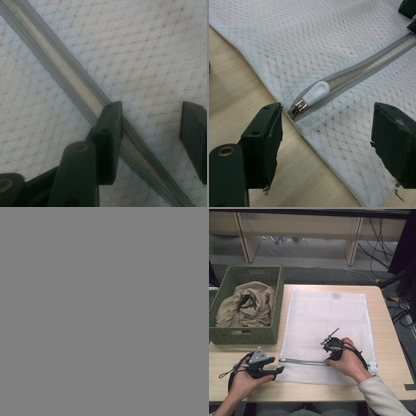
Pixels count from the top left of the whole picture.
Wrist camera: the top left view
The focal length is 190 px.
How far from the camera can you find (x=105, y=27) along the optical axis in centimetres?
11.9

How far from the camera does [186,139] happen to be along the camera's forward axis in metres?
0.083

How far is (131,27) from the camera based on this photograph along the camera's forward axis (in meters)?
0.116

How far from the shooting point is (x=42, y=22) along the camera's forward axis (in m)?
0.125

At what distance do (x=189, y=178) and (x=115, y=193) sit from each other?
47 mm

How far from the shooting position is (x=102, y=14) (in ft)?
0.388

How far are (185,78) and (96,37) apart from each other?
0.202ft

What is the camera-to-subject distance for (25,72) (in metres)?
0.127

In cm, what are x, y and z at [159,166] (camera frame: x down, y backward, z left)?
(3.9, -11.2, -3.5)

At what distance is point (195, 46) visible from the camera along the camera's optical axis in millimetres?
111

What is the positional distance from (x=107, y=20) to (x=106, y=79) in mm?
37

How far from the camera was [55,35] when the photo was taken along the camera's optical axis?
12.4 centimetres

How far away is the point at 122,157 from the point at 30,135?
0.191 feet

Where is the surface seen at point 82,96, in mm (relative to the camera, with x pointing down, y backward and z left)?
(-5, -120, 12)
